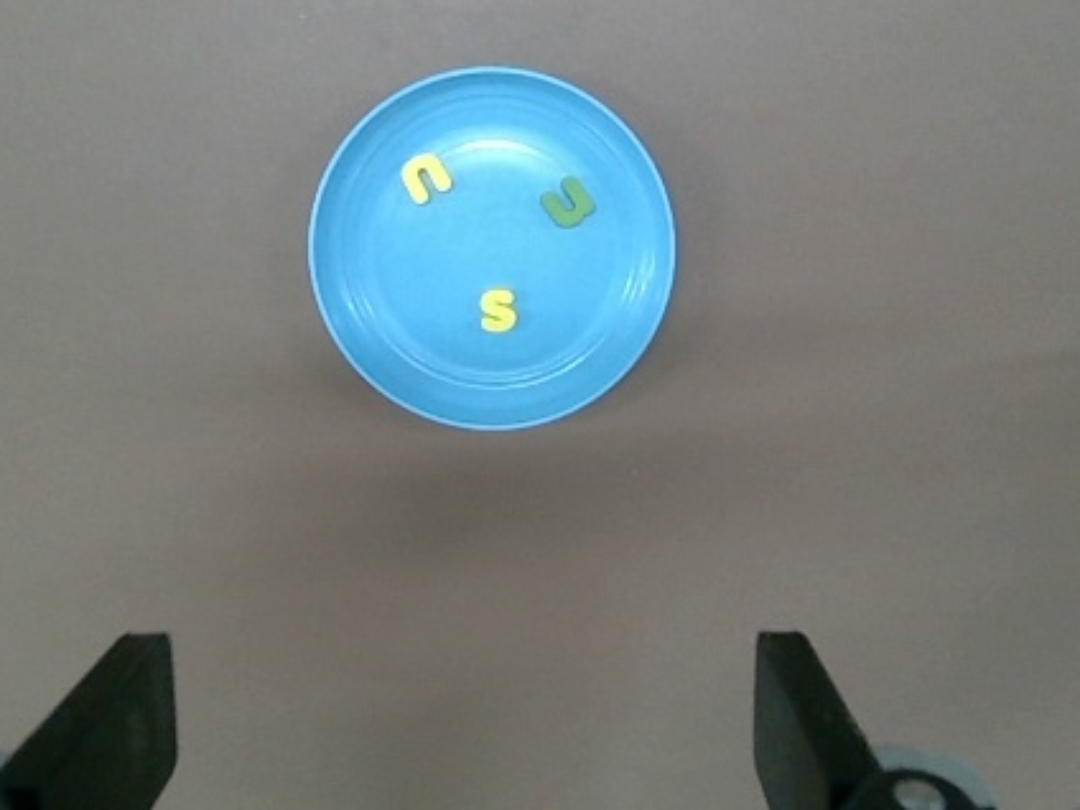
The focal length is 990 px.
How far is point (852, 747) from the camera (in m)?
0.116
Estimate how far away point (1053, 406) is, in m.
0.577
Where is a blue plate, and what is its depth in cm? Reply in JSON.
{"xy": [475, 370], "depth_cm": 55.7}
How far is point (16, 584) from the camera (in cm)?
58.1
